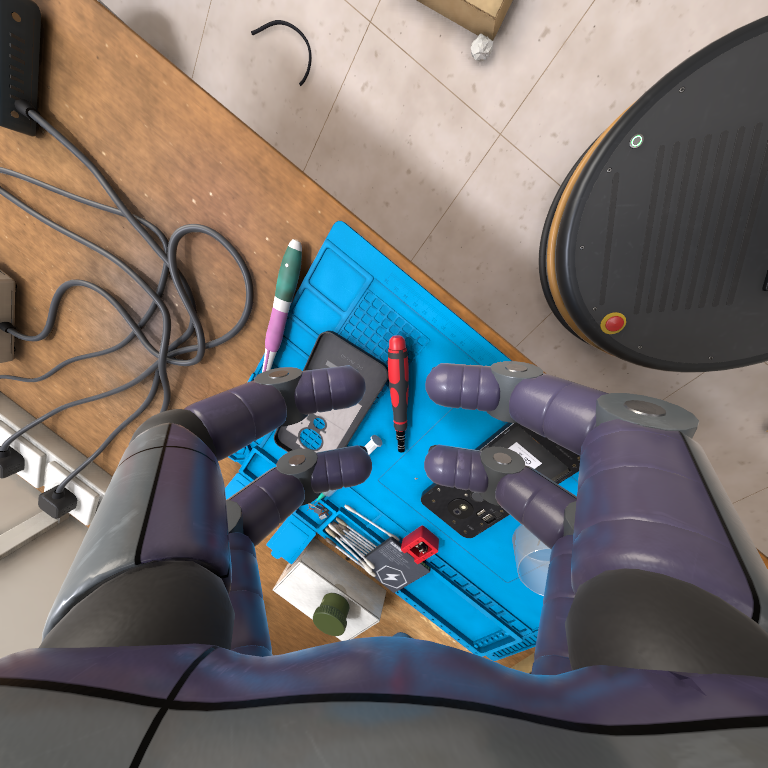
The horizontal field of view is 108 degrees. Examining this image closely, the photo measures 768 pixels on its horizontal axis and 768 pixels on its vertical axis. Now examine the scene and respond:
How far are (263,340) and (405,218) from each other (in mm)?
785

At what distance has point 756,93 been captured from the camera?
454 mm

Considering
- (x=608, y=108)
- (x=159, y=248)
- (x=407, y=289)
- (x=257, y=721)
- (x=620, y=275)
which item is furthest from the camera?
(x=608, y=108)

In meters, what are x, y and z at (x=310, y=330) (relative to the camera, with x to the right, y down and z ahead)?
(-0.068, -0.049, 0.254)

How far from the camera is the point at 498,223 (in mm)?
815

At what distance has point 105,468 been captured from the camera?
42.3 cm

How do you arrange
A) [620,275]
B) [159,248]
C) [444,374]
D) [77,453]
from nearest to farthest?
[444,374]
[159,248]
[77,453]
[620,275]

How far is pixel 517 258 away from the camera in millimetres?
834

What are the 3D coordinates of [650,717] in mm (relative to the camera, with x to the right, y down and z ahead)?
(23, 29, 24)

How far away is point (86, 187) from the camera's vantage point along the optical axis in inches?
10.37

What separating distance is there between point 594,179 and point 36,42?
769mm

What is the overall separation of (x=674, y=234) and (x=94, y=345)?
3.179 ft

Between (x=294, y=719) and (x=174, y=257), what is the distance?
1.074ft

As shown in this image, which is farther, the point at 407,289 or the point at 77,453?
the point at 77,453

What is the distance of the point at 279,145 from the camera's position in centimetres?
88.3

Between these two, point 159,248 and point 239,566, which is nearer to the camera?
point 239,566

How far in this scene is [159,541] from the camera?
0.044 m

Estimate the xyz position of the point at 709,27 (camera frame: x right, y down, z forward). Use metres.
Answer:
(0.708, -0.775, 0.601)

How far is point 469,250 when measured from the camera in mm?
857

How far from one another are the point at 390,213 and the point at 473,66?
385mm

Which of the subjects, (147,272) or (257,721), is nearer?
(257,721)

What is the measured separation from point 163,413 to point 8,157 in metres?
0.425

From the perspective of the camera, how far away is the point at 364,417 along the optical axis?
273mm
